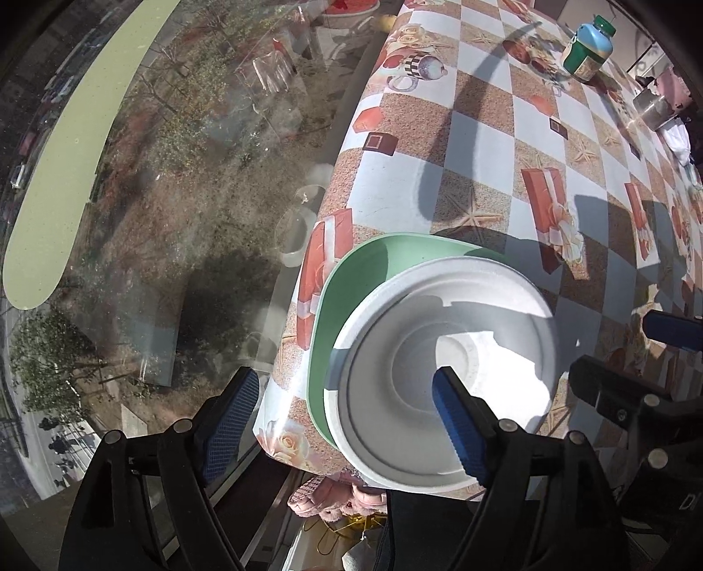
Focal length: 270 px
dist the round white foam bowl @ (410, 366) to the spot at pixel (372, 414) = 3.9 centimetres
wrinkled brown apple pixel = not found
lens-to-spot at pixel (399, 186) distance = 18.9 centimetres
farther target (the smooth green plastic bowl @ (352, 280), the spot at pixel (443, 160)) = the spot at pixel (443, 160)
